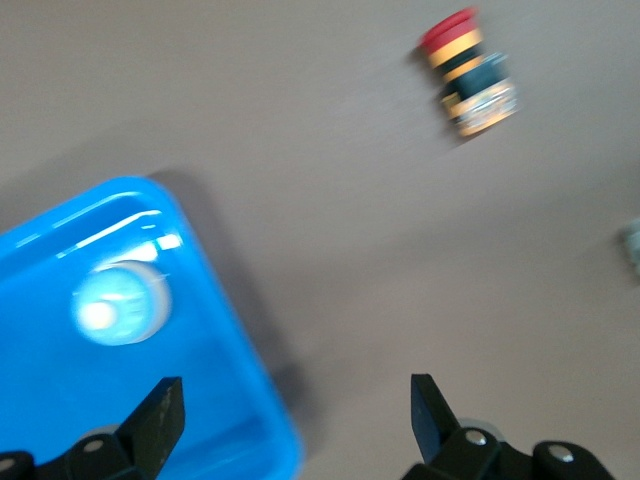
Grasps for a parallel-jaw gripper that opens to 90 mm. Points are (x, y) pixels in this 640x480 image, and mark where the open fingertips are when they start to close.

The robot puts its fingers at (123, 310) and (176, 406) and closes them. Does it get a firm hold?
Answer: No

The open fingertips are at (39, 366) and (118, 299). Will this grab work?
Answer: No

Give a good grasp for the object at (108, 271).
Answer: [[103, 252], [155, 348]]

